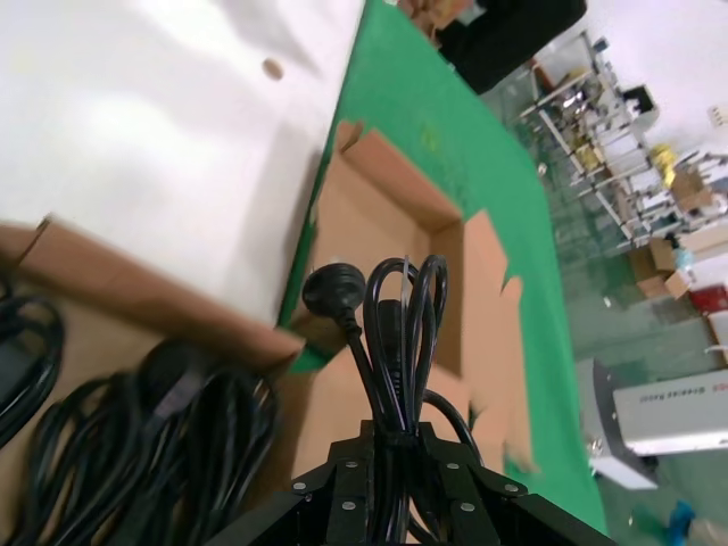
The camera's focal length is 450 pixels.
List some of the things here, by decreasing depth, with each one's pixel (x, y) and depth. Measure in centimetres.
small cardboard box: [656, 275]; 481.4 cm
small cardboard box: [688, 189]; 449.4 cm
yellow plastic bag: [663, 157]; 432.1 cm
black chair: [510, 33]; 199.8 cm
open cardboard box: [373, 205]; 53.6 cm
small cardboard box: [372, 206]; 53.3 cm
open cardboard box: [115, 309]; 28.0 cm

